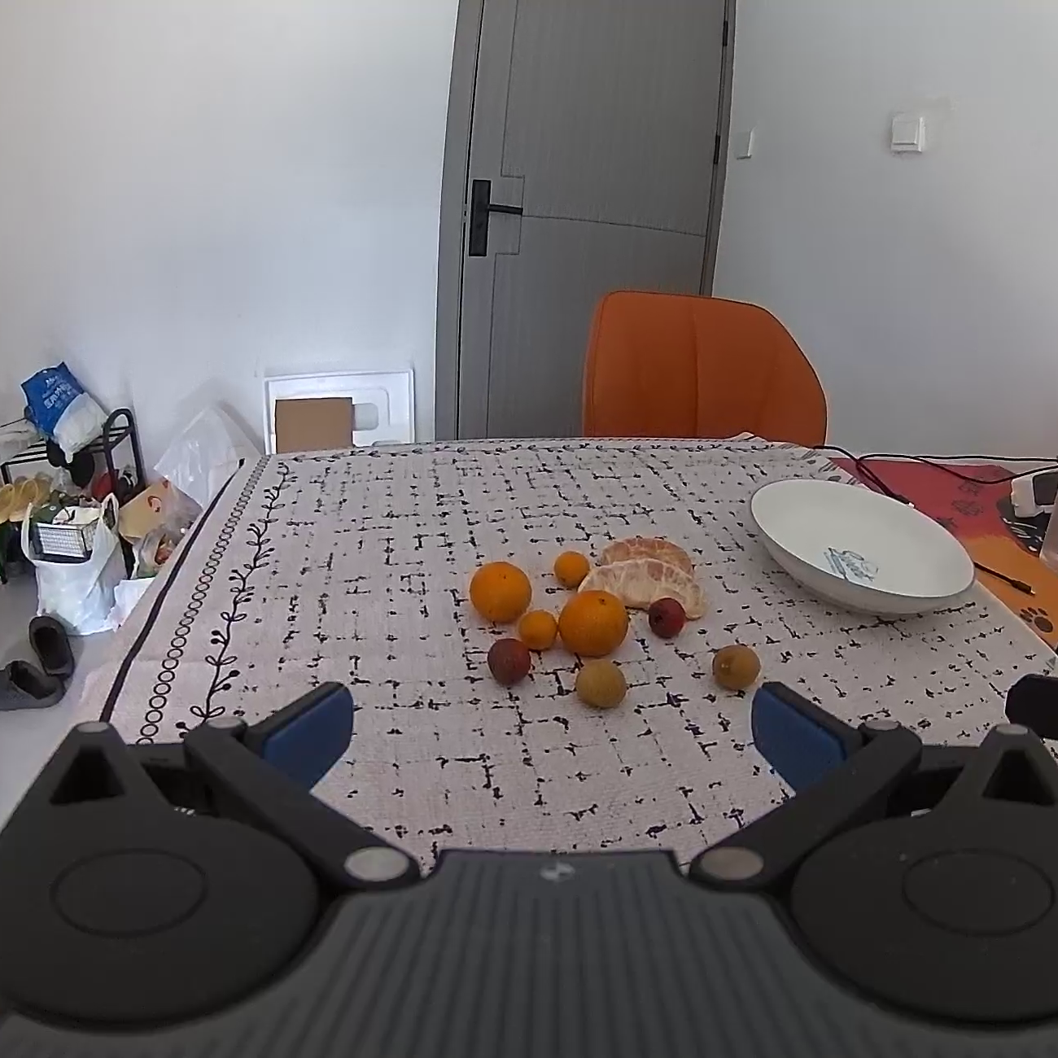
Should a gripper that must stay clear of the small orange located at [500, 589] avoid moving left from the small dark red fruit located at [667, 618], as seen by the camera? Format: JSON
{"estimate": "yes"}

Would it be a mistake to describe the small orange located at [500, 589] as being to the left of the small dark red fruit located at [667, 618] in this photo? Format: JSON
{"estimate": "no"}

